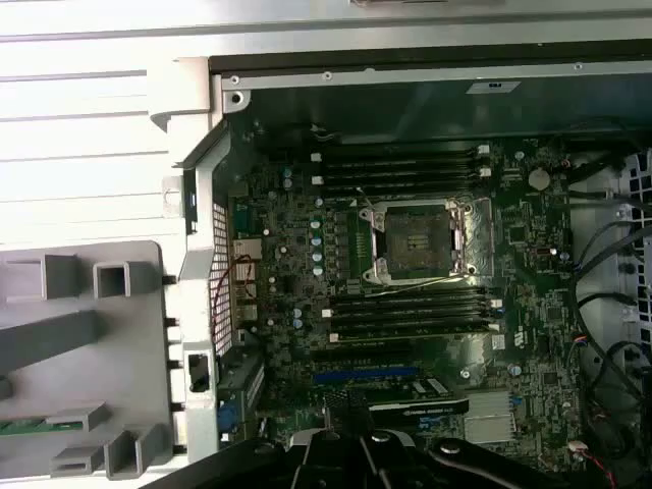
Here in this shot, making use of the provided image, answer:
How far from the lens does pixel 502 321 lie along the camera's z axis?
1.196 ft

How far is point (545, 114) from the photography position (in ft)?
1.026

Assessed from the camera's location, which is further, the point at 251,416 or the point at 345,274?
the point at 345,274

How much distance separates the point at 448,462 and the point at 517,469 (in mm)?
16

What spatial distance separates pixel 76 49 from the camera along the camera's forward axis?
1.265ft

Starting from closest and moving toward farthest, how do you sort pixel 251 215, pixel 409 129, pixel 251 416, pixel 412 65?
pixel 412 65 → pixel 251 416 → pixel 409 129 → pixel 251 215

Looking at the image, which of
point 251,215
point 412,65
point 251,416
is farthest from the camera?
point 251,215

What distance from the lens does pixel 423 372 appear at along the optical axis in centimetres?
35.3

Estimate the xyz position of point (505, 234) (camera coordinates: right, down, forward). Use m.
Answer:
(0.165, -0.013, 0.367)

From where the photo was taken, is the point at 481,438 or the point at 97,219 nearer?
the point at 481,438

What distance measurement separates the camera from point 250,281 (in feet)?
1.116

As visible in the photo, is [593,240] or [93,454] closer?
[93,454]

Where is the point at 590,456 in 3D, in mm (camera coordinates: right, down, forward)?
(233, 182, 350)

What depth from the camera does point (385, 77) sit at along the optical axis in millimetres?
216

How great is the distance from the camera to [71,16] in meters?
0.386

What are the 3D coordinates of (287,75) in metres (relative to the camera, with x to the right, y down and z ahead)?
(-0.019, -0.092, 0.215)

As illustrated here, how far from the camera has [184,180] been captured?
22.8 cm

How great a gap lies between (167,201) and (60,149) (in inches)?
9.21

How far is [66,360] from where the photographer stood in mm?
370

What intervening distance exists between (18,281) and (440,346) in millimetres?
392

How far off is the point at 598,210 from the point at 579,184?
0.030 m

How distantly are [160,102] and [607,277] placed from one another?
16.05 inches

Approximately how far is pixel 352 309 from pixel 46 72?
0.369 metres
